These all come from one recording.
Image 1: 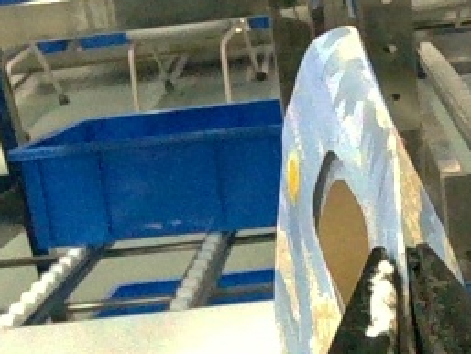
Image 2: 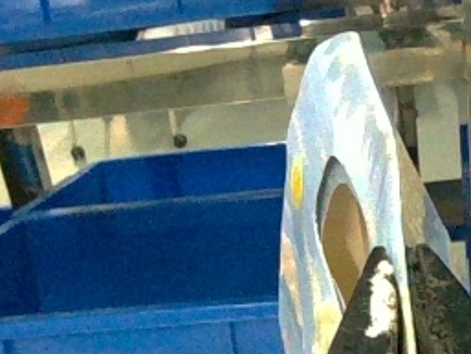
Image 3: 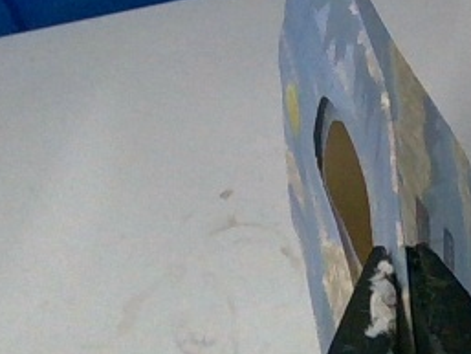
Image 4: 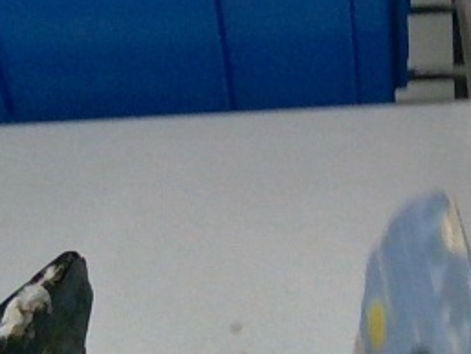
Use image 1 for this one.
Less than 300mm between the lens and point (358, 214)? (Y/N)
Y.

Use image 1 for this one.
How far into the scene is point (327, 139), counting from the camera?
About 148mm.

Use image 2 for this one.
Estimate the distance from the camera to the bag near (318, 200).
About 153mm.

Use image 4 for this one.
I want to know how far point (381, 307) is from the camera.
About 202mm.

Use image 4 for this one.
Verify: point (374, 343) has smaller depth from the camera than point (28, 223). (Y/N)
Y.

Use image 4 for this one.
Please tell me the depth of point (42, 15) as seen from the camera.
About 581mm.

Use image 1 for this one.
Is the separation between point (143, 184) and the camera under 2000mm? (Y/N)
Y.

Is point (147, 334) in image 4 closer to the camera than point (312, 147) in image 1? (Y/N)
N.

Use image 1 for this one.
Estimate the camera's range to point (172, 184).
About 1225mm.

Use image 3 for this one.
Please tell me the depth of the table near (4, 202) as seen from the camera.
About 422mm.

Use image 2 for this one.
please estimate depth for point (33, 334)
About 648mm.

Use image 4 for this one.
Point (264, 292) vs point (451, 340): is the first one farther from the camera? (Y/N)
Y.

